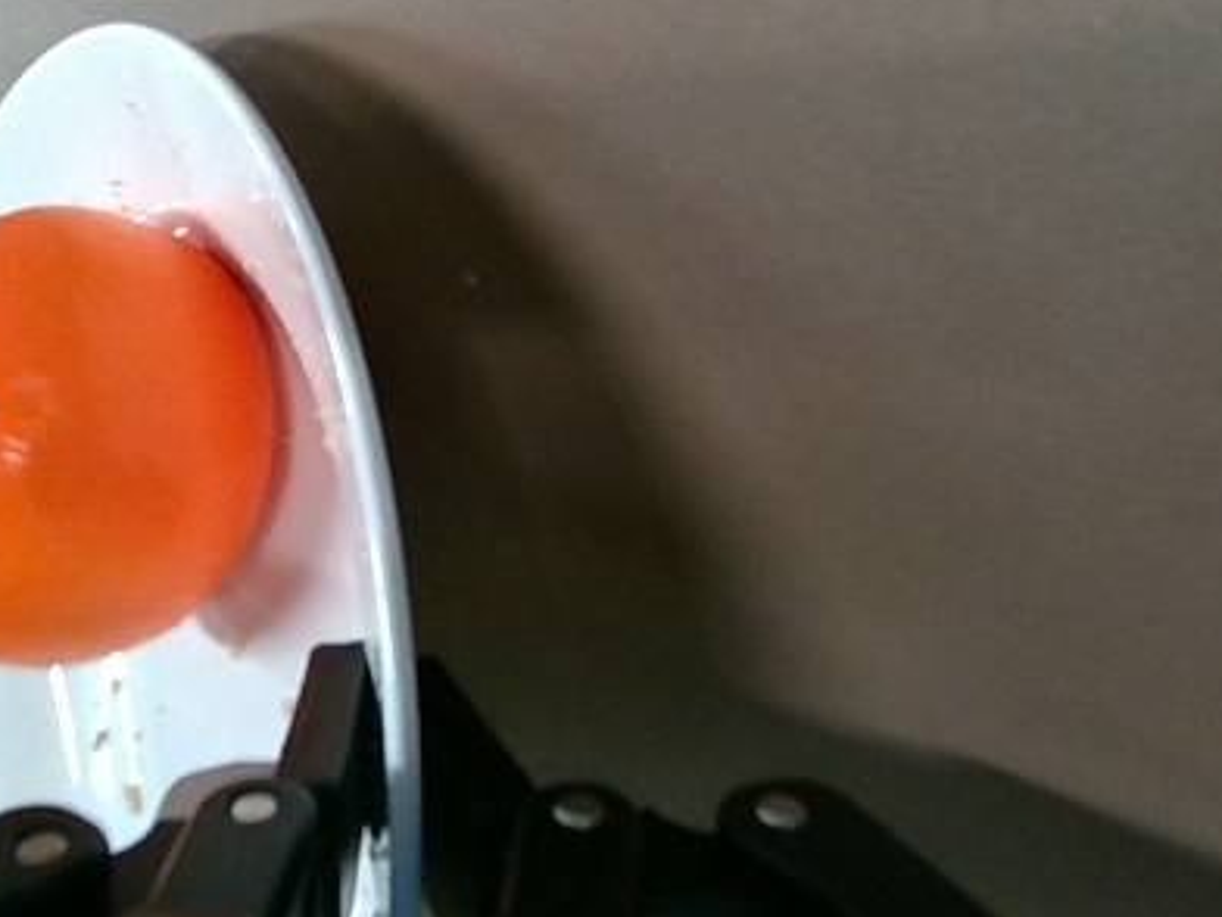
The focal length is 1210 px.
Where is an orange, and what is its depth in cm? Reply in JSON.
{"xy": [57, 403], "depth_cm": 18.1}
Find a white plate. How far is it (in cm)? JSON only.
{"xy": [129, 123], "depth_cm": 21.1}
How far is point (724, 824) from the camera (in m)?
0.11
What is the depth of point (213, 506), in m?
0.20
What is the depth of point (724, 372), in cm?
13.7
